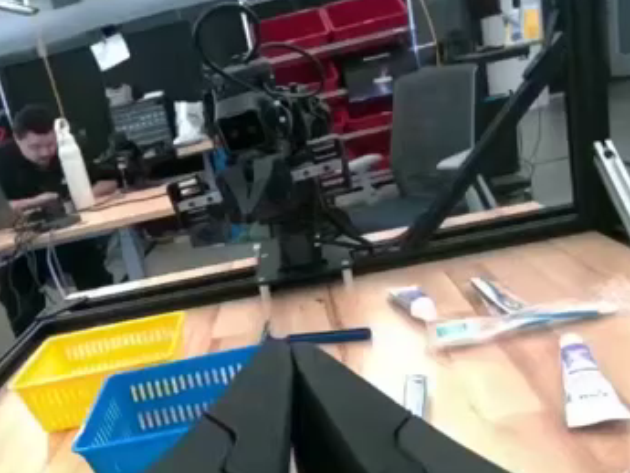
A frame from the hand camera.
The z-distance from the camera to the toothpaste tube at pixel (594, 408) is 38.1 cm.
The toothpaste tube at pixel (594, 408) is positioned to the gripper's right.
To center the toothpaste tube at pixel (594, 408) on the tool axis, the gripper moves 22.2 cm to the right and 15.9 cm down.
